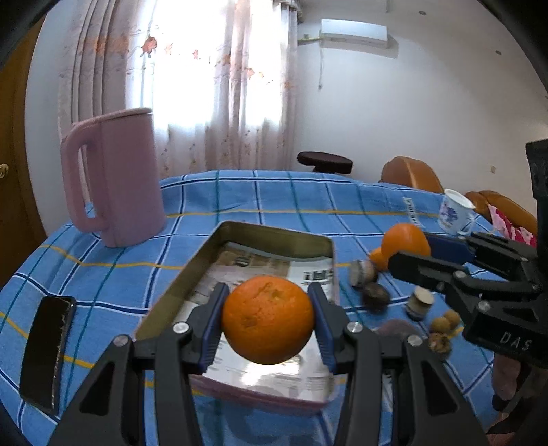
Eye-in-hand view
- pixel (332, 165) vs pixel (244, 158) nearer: Pixel (244, 158)
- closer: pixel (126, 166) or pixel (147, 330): Pixel (147, 330)
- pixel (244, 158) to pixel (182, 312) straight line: 1.64 m
